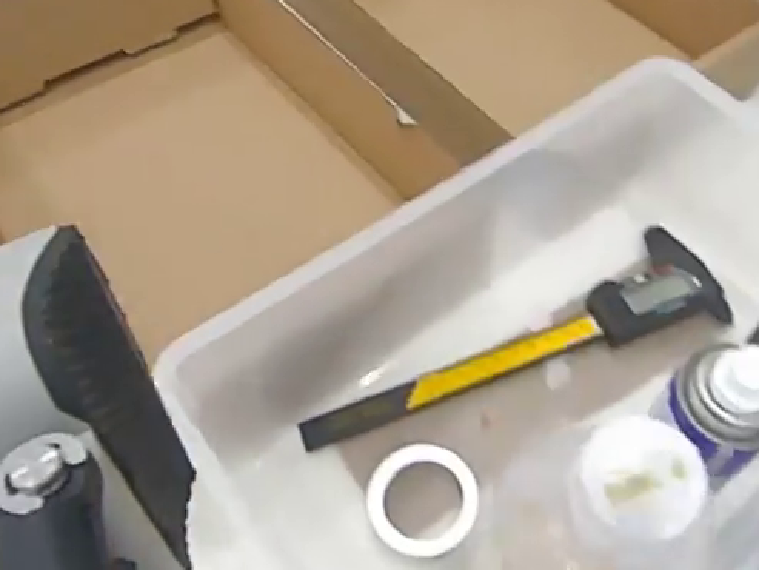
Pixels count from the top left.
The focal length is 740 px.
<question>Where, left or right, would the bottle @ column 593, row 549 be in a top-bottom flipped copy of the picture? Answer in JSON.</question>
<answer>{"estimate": "right"}</answer>
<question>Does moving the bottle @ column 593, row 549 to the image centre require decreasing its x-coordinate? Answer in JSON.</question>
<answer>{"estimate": "yes"}</answer>
